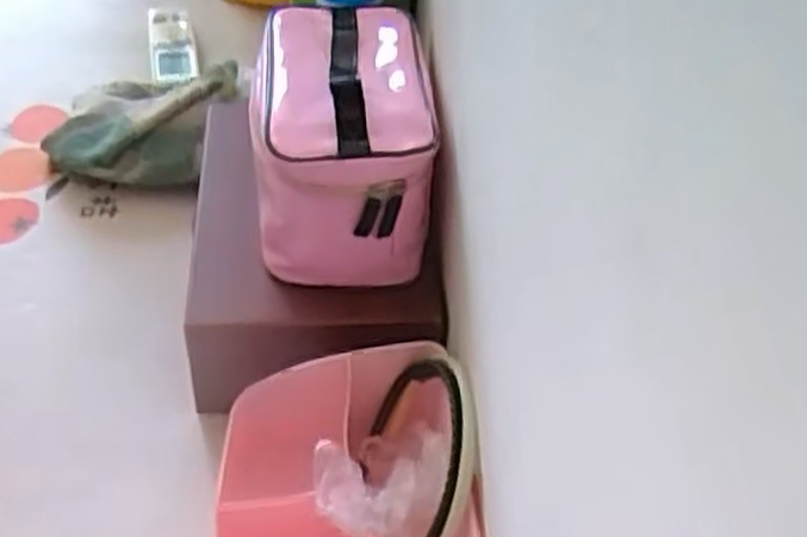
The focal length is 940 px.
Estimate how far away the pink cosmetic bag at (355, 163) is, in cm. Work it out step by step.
Edges: (344, 7), (344, 288)
True size ≈ 20.5 cm
Size in the image = 288 − 7 = 281 px
Depth = focal length × true size / size in the image = 940 × 20.5 / 281 = 68.6 cm
